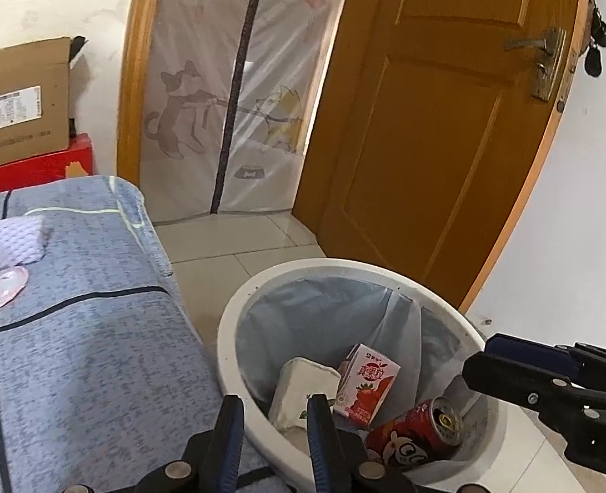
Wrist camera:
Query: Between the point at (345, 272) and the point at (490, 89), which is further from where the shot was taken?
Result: the point at (490, 89)
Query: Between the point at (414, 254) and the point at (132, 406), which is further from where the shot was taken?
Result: the point at (414, 254)
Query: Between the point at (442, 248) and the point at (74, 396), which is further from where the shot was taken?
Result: the point at (442, 248)
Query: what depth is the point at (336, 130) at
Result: 52.5 in
